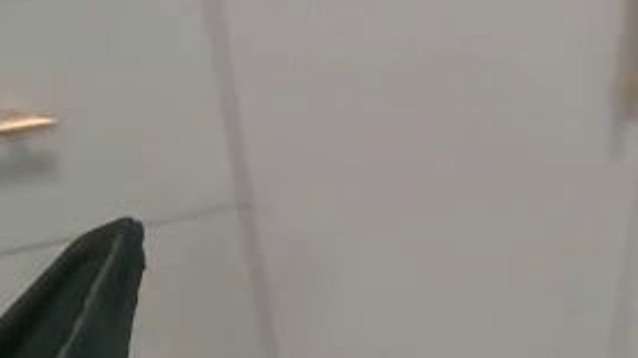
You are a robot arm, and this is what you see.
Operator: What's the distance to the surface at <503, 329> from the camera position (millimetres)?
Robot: ~867 millimetres
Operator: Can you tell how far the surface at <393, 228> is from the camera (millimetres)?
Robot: ~758 millimetres
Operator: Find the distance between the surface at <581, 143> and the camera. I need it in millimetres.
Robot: ~775 millimetres
